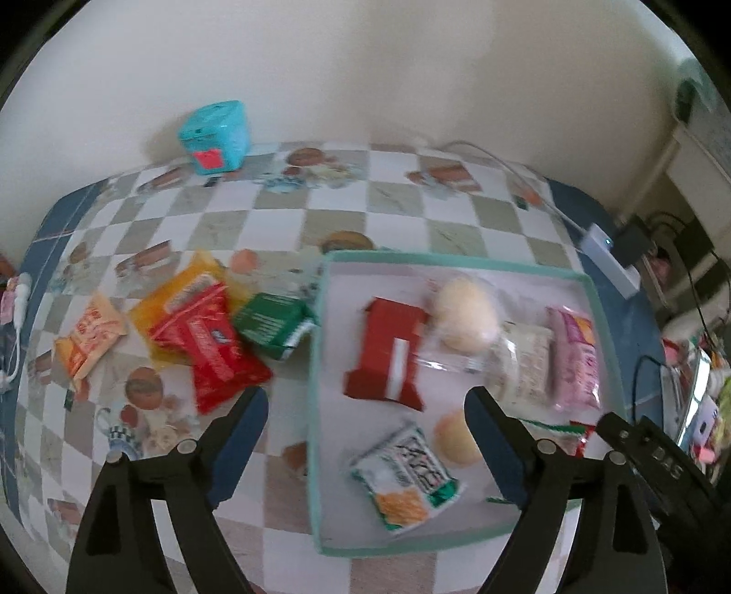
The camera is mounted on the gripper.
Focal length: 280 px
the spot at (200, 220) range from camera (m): 0.280
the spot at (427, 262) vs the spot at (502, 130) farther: spot at (502, 130)
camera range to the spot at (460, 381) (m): 0.215
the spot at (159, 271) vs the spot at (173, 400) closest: spot at (173, 400)
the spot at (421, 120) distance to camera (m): 0.327
